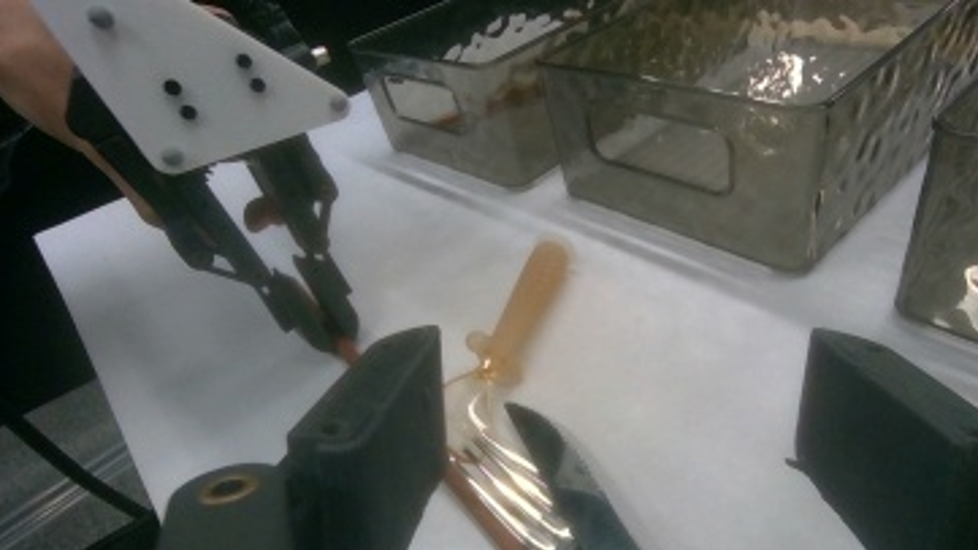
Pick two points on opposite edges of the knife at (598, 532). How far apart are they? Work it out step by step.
Real span ≈ 1.5 cm
Endpoints: (579, 546), (620, 518)
Span in pixels = √((620 - 579)² + (546 - 518)²) = 50 px
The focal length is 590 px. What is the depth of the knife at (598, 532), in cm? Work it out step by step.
Distance from the camera = focal length · real span / span in pixels = 590 · 1.5 / 50 = 17.7 cm
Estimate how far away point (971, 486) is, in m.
0.07
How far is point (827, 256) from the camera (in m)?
0.26
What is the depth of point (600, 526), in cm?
18.4
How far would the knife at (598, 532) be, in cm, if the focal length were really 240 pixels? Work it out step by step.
Distance from the camera = focal length · real span / span in pixels = 240 · 1.5 / 50 = 7.2 cm
